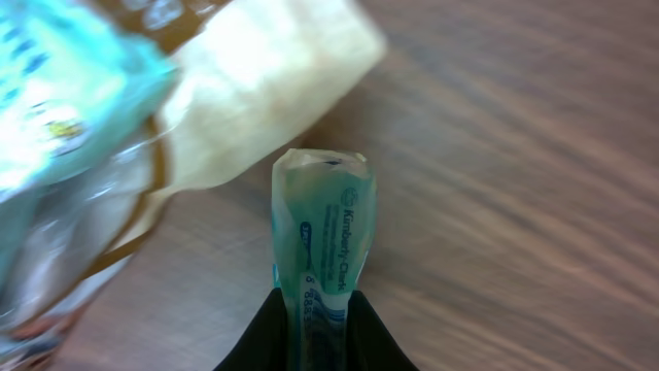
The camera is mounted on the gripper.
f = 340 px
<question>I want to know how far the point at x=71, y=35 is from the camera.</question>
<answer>0.078 meters</answer>
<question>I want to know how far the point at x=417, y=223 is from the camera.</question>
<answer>0.129 meters</answer>
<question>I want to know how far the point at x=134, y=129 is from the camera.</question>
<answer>0.097 meters</answer>
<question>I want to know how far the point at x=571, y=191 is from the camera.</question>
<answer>0.126 meters</answer>
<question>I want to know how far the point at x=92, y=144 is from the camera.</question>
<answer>0.087 meters</answer>
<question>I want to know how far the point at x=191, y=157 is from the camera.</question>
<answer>0.110 meters</answer>
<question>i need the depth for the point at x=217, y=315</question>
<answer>0.136 meters</answer>
